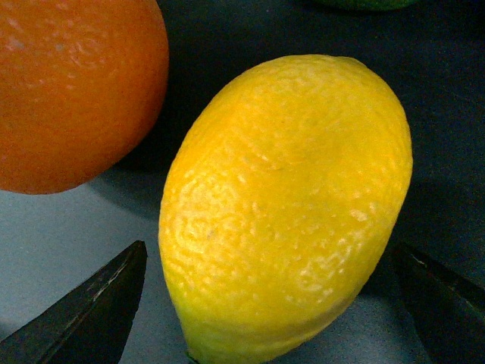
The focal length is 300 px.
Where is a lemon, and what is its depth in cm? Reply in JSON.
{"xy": [286, 185], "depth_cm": 6.5}
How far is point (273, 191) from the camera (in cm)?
6.5
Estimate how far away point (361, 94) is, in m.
0.070
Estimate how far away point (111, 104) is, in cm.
8.6
